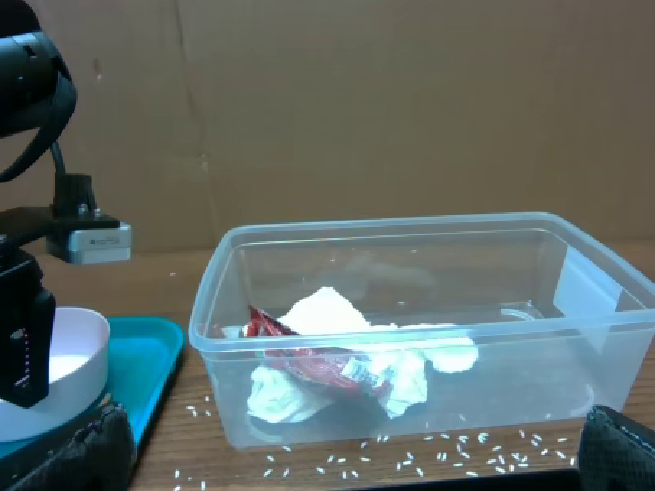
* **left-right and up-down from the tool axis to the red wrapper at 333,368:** left: 0.013 m and down: 0.115 m
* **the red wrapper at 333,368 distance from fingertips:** 0.204 m
